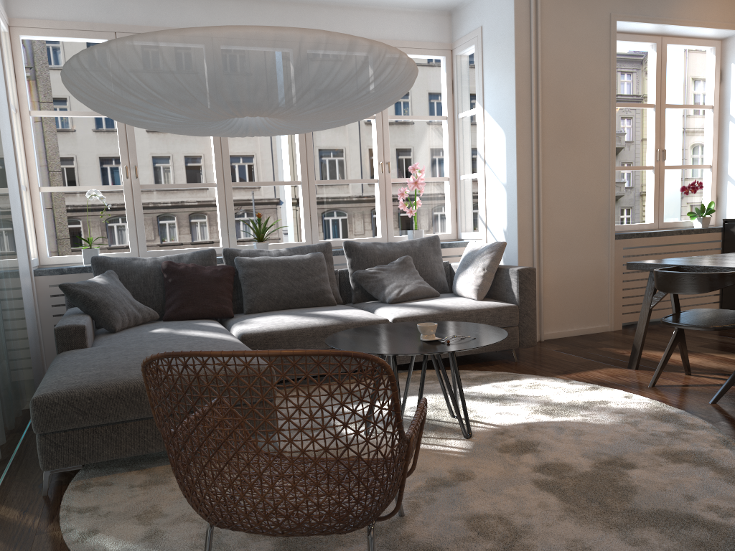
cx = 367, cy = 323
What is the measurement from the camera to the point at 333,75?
2.26 m

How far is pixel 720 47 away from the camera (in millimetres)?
5739

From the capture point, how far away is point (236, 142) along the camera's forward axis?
56.5 meters

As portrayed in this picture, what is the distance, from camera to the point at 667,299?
5.56 m

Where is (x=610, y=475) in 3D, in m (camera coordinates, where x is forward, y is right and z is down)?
(2.41, 0.92, 0.58)

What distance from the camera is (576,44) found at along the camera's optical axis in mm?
4920

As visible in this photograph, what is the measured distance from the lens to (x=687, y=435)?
278cm

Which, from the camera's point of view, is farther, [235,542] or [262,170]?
[262,170]

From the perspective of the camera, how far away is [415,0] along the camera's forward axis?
5.19 meters

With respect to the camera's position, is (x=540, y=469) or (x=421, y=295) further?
(x=421, y=295)

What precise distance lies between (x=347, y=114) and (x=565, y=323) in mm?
3177

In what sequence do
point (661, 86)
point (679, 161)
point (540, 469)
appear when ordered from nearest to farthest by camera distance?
point (540, 469) < point (661, 86) < point (679, 161)

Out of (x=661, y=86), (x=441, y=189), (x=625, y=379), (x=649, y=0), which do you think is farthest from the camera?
(x=441, y=189)

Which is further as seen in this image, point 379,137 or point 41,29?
point 379,137

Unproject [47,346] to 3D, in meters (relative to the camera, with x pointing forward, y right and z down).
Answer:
(4.42, -2.23, 0.16)

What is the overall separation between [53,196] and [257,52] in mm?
60542

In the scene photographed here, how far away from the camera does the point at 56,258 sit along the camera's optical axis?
4.66 metres

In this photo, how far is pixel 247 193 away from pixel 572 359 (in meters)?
55.3

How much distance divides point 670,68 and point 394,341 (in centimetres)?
2194

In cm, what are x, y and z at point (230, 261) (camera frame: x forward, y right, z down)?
(452, -97, -44)

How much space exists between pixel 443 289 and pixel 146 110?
3000mm

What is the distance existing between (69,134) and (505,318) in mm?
60359

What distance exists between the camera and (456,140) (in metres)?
5.66
